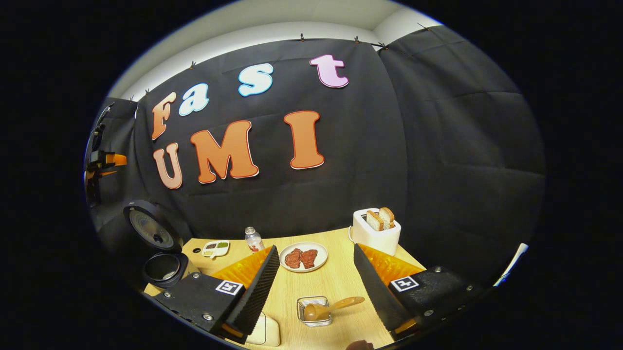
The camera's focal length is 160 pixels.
Compared with the tabletop at pixel (336, 277), point (413, 137) is farther from the lens by 26 cm.
The z-distance from the camera to point (344, 167) is 76 cm.
Along the camera's viewing axis, point (213, 100) is 60 cm out.
The distance from the camera to point (268, 275) is 10 cm.
The 3D distance between point (413, 137) and the tabletop at pixel (336, 277) comes to 80 cm.
The depth of point (241, 216) is 76 cm.
Relative to the camera, point (355, 62) sits at a depth of 64 cm.
